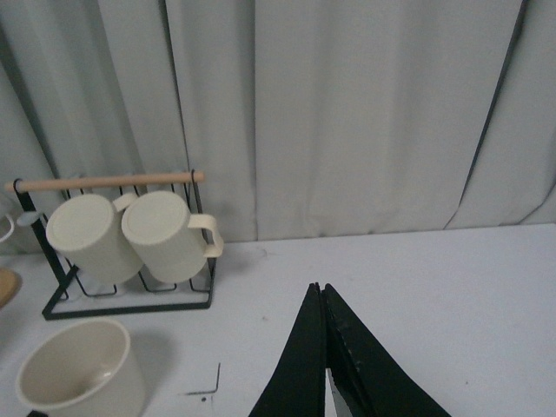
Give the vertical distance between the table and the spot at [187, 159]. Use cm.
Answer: 17.5
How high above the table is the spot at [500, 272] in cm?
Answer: 0.0
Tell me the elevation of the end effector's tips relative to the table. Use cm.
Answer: 28.8
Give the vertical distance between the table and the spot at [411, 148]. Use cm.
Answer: 17.6
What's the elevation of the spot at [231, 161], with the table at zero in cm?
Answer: 16.7
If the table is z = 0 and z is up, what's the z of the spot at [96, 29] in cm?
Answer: 34.2
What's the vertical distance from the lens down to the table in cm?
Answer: 36.0
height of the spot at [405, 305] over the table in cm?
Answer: 0.0
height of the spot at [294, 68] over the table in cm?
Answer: 29.3
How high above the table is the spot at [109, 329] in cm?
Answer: 8.1
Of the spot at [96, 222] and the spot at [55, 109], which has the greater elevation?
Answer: spot at [55, 109]
